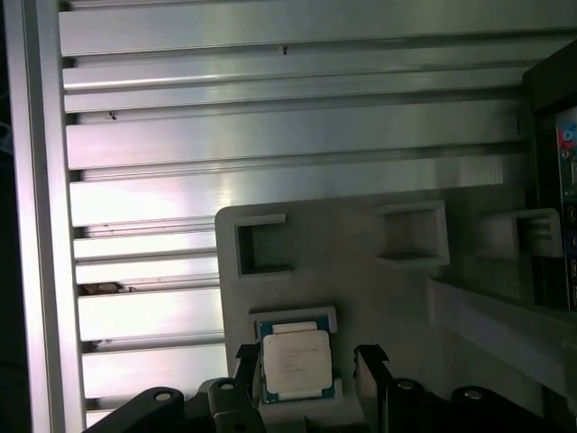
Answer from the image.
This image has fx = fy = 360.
The distance from the point at (x=115, y=50) to the cpu seen at (x=295, y=360) is twenty-four centimetres.
The z-distance from the camera to the cpu seen at (x=295, y=360) is twenty-three centimetres.
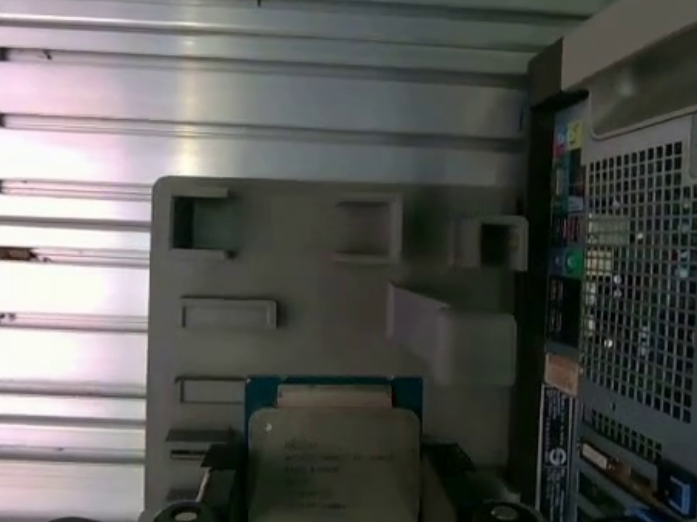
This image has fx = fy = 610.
The distance from the tabletop seen at (x=191, y=88) to the point at (x=224, y=88) is two centimetres.
The z-distance from the camera to the tabletop seen at (x=191, y=88) is thirty-five centimetres.
